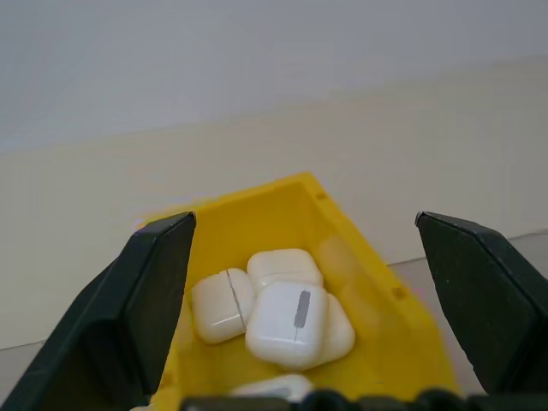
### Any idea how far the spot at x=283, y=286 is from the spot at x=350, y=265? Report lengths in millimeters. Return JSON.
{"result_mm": 51}

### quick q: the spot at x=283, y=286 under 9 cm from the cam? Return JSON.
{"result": false}

